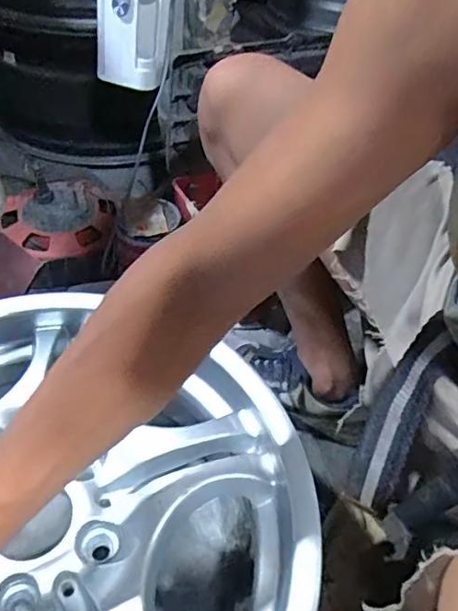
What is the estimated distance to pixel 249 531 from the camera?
633mm

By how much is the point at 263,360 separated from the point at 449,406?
0.361 meters

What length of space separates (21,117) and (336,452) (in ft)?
2.750

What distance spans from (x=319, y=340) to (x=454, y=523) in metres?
0.279

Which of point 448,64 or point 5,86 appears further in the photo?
point 5,86

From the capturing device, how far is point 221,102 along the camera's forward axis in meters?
0.503

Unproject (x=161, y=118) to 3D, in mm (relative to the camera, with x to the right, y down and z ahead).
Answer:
(-104, -287, 798)

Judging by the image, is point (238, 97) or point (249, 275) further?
point (238, 97)

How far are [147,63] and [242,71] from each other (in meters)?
0.293

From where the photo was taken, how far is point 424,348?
1.319 feet

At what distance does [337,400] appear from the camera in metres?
0.682

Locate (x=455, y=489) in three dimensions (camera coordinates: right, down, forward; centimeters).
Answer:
(16.3, 13.2, 40.9)

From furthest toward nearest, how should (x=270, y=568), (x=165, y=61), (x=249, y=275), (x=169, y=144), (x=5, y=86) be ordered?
(x=5, y=86), (x=169, y=144), (x=165, y=61), (x=270, y=568), (x=249, y=275)

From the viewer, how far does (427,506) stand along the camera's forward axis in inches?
16.75

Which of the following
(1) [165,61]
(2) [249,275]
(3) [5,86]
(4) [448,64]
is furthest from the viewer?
(3) [5,86]

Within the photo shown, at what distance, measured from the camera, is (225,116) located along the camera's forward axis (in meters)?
0.507

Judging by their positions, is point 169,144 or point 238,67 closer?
point 238,67

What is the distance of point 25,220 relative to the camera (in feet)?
2.759

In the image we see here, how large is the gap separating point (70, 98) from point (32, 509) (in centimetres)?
86.4

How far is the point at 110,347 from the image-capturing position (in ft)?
1.093

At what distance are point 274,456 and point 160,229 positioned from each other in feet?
1.333

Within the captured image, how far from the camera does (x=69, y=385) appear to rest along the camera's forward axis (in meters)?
0.346

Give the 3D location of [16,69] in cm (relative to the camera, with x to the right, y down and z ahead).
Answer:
(-38.9, -43.1, 93.5)
